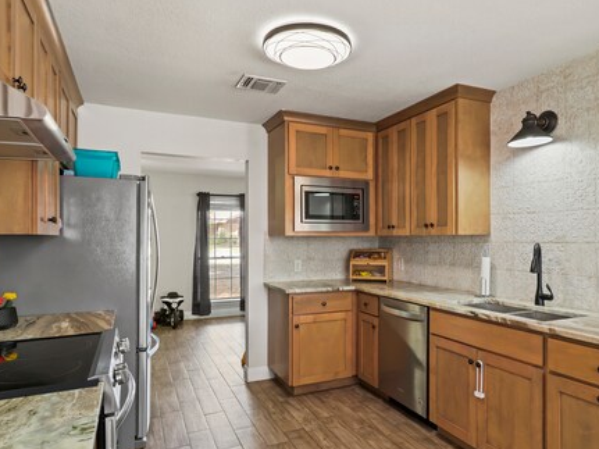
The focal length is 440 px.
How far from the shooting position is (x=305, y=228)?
12.6ft

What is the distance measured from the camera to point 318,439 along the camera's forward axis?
2.84m

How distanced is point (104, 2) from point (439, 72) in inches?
75.6

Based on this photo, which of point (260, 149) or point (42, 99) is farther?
point (260, 149)

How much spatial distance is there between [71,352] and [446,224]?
95.9 inches

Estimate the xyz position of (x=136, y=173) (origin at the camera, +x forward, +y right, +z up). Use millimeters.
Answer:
(3815, -1338, 424)

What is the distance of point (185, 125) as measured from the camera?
3974 mm

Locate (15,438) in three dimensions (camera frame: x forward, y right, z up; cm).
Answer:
(105, -64, -49)

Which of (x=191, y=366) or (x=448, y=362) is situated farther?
(x=191, y=366)

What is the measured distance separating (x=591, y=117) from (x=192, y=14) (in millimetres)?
2228

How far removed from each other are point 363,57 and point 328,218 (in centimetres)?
163

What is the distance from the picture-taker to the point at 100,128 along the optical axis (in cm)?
371

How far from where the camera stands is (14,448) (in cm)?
99

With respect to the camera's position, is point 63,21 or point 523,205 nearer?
point 63,21

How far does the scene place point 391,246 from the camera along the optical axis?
173 inches

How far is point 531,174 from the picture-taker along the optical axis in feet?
9.16

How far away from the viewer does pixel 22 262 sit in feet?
8.54

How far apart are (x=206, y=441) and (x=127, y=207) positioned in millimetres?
1584

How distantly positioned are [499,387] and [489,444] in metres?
0.35

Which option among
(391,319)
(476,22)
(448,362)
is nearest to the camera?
(476,22)

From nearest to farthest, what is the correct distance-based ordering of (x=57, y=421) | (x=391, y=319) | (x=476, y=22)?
(x=57, y=421) < (x=476, y=22) < (x=391, y=319)

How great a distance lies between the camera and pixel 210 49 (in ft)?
8.39

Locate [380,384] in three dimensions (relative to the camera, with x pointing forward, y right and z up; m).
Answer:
(3.44, 0.65, -1.29)
